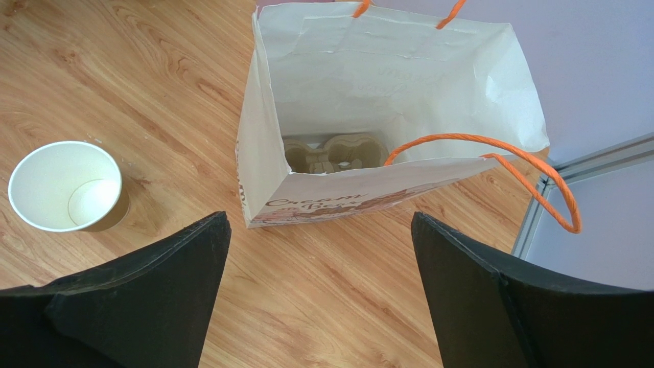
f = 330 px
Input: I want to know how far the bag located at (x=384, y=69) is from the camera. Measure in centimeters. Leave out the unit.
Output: 31.4
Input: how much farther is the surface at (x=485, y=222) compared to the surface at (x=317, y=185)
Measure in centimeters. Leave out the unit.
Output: 32.8
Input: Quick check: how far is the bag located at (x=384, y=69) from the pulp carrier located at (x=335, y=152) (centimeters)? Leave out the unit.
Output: 17.1
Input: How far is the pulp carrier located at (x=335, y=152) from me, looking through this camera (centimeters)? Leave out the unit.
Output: 46.7
